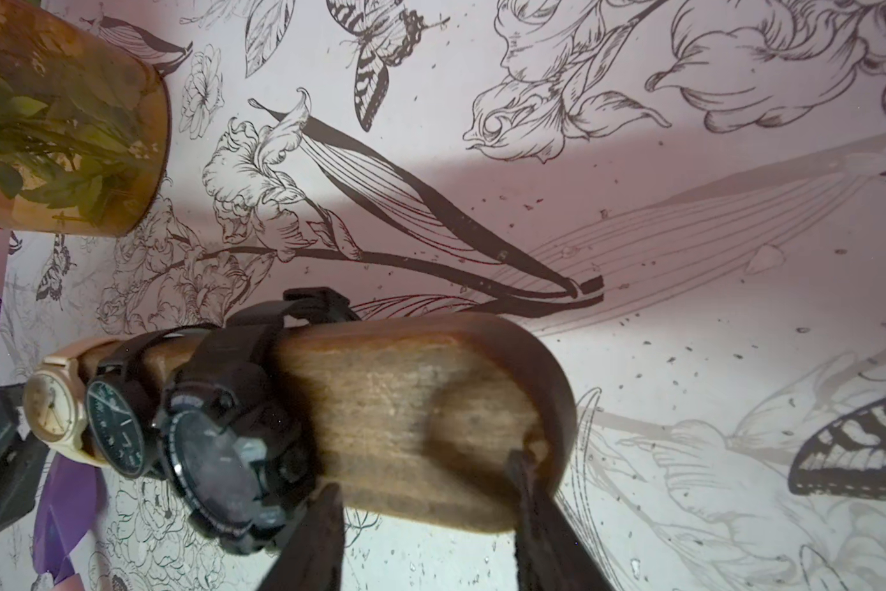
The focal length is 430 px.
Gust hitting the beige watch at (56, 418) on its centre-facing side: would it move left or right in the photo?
Left
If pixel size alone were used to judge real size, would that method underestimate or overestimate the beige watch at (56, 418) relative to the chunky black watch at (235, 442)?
Underestimate
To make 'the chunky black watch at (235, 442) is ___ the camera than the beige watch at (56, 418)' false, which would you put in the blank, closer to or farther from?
Farther from
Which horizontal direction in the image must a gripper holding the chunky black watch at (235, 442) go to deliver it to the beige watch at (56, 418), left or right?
Left
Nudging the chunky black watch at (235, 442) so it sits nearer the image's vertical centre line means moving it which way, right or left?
Right
